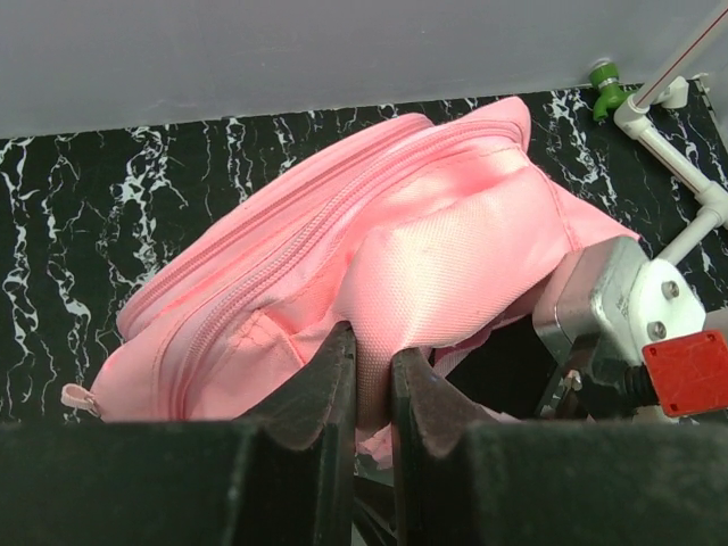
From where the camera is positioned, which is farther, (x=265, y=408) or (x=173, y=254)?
(x=173, y=254)

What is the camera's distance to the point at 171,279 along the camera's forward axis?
171 mm

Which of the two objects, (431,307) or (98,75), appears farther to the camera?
(98,75)

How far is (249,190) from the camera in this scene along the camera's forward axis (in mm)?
632

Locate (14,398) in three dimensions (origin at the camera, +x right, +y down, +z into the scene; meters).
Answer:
(-0.371, 0.134, 0.529)

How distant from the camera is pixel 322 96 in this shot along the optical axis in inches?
26.09

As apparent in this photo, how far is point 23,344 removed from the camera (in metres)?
0.547

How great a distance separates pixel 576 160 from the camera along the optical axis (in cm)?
69.8

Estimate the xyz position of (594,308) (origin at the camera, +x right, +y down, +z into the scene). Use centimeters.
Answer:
(6.4, 1.0, 13.3)

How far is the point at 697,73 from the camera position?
77.8 centimetres

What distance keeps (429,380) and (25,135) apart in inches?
28.00

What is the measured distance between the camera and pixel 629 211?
0.679 metres

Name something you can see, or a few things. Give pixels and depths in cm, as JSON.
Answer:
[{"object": "pink bag", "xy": [363, 239], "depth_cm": 14.9}]

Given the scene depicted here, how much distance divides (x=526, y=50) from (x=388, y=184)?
611 mm

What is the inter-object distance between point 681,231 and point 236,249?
2.354 feet

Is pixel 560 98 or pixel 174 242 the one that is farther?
pixel 560 98

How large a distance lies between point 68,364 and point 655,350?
0.584 m

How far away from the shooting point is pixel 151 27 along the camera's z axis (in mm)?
517
